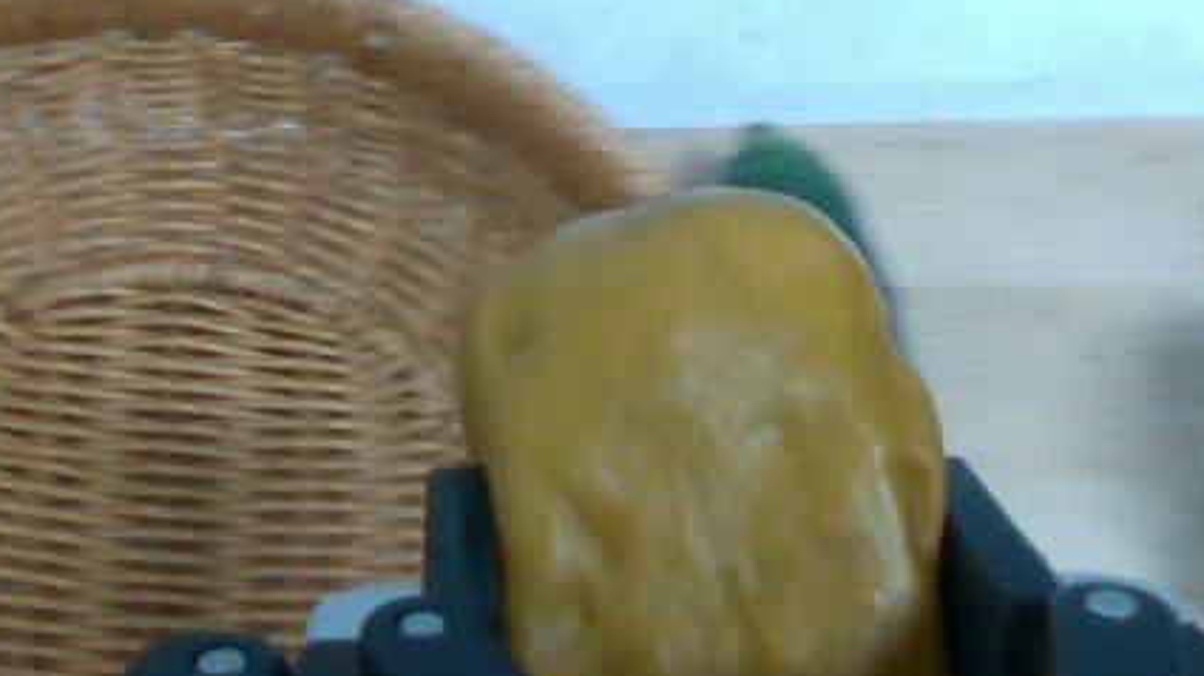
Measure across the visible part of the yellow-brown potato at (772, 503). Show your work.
Real span ~ 4.5 cm
Edge pixels: (497, 523), (945, 492)
Span in pixels = sqrt((945 - 497)**2 + (523 - 492)**2) = 449 px
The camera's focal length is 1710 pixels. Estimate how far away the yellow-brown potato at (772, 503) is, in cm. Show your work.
Distance = focal length * real span / span in pixels = 1710 * 4.5 / 449 = 17.1 cm
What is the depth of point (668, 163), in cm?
42.0
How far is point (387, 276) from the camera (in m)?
0.401
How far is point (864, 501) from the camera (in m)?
0.170
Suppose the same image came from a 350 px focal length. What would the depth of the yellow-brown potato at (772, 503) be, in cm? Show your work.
Distance = focal length * real span / span in pixels = 350 * 4.5 / 449 = 3.5 cm
